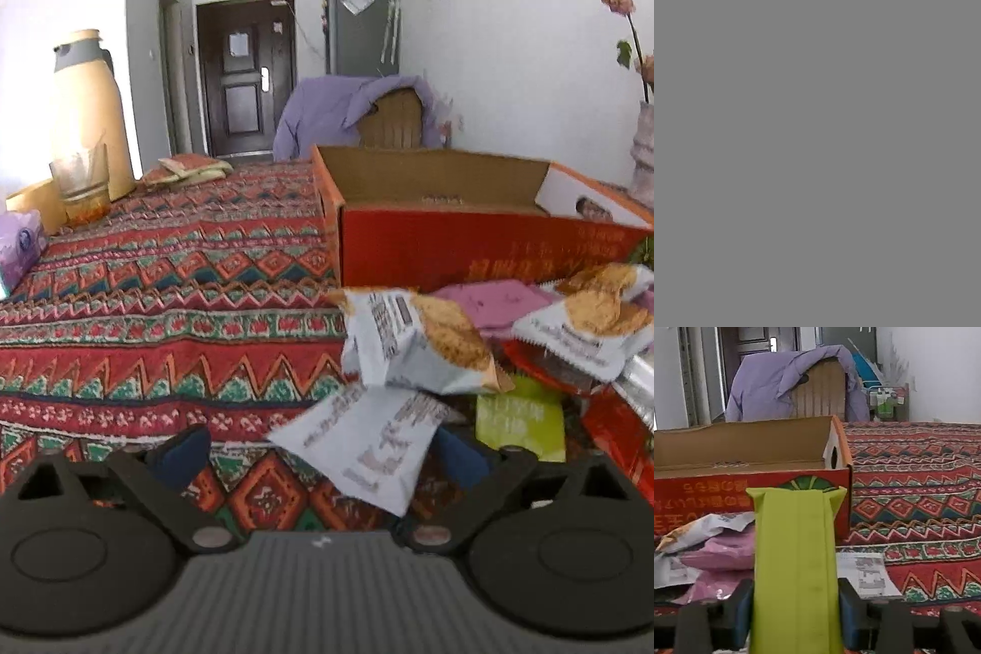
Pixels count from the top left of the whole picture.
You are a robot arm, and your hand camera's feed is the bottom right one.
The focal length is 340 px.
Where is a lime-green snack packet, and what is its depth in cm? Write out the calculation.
Pixel: (793, 565)
Edges: (754, 578), (837, 578)
Span in the image = 837 - 754 = 83 px
Real span ≈ 3.1 cm
Distance = focal length · real span / span in the image = 340 · 3.1 / 83 = 12.7 cm
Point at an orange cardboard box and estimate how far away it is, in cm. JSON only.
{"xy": [703, 504], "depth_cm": 29.9}
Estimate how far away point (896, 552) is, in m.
0.288
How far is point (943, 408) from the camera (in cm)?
141.3
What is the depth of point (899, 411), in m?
2.037
